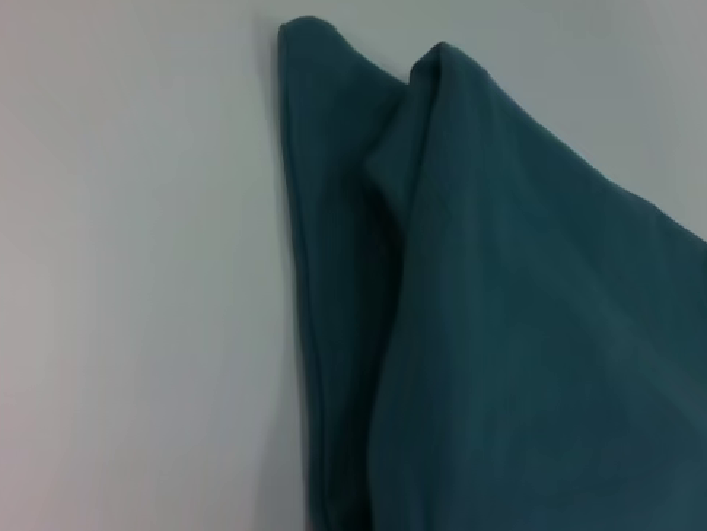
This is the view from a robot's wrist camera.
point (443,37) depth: 44.5 cm
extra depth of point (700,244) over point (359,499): 25.0 cm
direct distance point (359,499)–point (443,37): 27.0 cm
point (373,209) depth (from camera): 32.5 cm
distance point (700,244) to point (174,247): 34.7 cm
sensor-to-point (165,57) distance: 29.7 cm
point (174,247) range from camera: 25.2 cm
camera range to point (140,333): 23.0 cm
